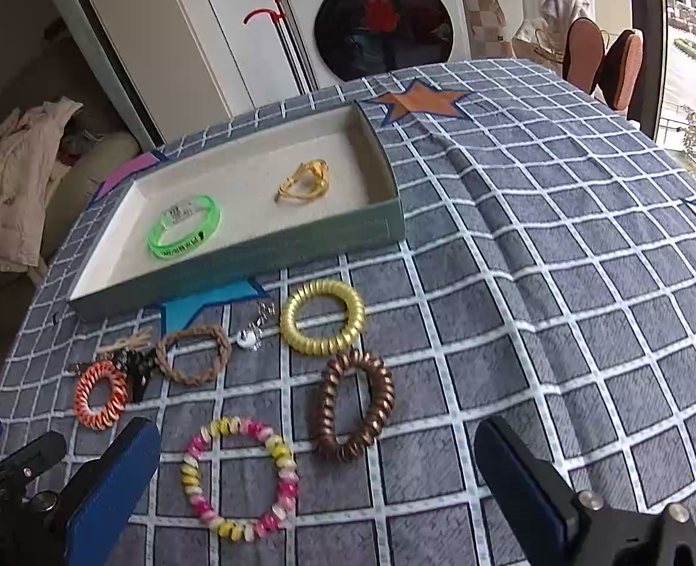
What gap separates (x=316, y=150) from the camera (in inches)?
14.91

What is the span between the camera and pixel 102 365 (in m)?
0.228

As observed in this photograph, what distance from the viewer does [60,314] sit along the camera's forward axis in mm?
316

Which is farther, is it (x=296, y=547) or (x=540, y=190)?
(x=540, y=190)

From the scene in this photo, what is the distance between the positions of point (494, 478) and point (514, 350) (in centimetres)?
10.3

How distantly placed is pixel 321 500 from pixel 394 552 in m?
0.044

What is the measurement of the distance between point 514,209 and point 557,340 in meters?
0.112

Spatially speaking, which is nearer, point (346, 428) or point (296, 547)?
point (296, 547)

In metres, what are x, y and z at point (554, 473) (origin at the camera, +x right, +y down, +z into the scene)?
(0.051, 0.044, 0.071)

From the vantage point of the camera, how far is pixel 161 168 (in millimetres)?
403

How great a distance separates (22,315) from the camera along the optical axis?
1.011 metres

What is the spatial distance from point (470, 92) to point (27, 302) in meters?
1.453

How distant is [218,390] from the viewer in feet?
0.685

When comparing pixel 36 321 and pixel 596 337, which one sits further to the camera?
pixel 36 321

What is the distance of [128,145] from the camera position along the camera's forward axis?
105.6cm

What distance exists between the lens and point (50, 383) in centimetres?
24.7

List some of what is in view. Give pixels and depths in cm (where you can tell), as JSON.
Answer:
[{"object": "brown coil band", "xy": [354, 412]}, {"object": "checked cloth", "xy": [569, 326], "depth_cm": 18.4}, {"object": "yellow coil band", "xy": [321, 317]}, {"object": "pink-yellow coil band", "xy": [238, 478]}, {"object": "gold bracelet", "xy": [305, 181]}, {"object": "braided brown bracelet", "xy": [194, 353]}]

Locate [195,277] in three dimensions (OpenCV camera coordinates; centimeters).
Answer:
(-11.3, -0.5, 26.1)
